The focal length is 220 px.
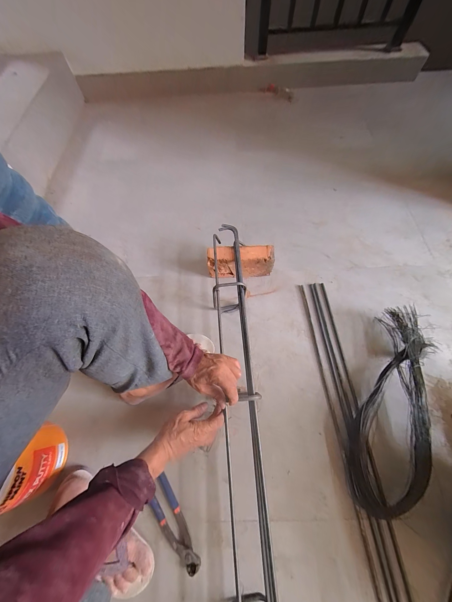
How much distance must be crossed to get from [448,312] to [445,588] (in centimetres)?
60.1

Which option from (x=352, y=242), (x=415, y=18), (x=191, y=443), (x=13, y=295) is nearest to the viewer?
(x=13, y=295)

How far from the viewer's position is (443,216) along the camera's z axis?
0.807 metres

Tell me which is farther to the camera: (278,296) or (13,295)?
(278,296)

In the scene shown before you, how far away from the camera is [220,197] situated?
1.093m

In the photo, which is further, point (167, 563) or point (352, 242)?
point (352, 242)

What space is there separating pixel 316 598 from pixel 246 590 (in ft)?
0.429

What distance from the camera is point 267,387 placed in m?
0.559

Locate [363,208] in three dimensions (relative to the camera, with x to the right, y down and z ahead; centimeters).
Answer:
(53.3, -36.0, 84.1)

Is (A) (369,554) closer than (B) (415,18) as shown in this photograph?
Yes

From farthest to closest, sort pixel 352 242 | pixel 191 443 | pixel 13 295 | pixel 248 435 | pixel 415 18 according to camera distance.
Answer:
pixel 415 18
pixel 352 242
pixel 248 435
pixel 191 443
pixel 13 295

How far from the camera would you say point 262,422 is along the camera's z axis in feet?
1.711

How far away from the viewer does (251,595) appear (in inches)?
16.02

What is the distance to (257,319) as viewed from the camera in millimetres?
636

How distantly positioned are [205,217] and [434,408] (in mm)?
849

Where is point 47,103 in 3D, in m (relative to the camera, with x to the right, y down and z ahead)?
(-0.716, -0.793, 0.867)

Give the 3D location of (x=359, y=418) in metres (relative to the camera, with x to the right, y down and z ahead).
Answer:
(0.310, 0.273, 0.502)

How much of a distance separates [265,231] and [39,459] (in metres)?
0.835

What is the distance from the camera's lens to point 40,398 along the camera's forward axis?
0.248 m

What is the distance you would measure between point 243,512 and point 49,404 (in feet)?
1.489

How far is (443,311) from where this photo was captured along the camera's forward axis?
2.073 feet

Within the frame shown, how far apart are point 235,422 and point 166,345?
284 millimetres

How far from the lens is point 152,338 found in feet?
1.065
